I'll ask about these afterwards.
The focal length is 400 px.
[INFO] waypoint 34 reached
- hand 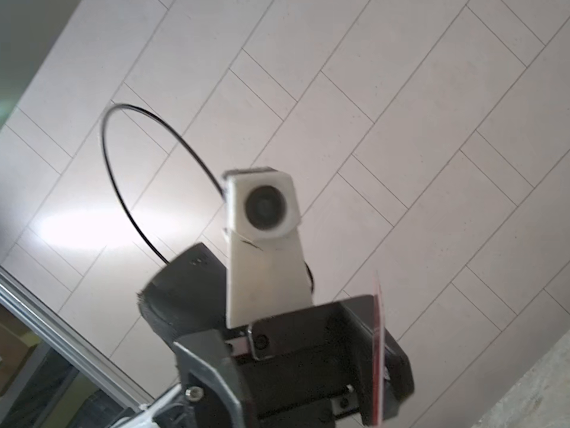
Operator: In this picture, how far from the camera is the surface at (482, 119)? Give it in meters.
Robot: around 0.614 meters
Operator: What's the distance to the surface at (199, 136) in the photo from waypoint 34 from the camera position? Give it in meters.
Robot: around 0.758 meters
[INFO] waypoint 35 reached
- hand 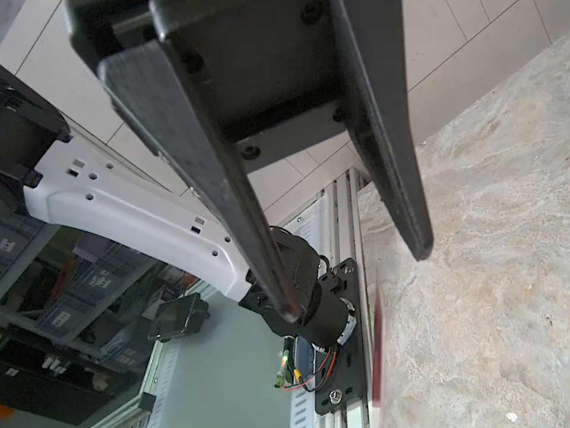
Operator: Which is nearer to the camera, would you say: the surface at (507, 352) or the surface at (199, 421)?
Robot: the surface at (507, 352)
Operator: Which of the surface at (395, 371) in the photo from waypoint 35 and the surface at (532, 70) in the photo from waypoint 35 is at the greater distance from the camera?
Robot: the surface at (532, 70) in the photo from waypoint 35
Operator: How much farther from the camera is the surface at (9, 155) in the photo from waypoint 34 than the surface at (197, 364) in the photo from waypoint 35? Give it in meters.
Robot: 0.124 meters
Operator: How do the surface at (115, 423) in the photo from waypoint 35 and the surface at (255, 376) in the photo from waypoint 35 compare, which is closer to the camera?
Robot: the surface at (255, 376) in the photo from waypoint 35
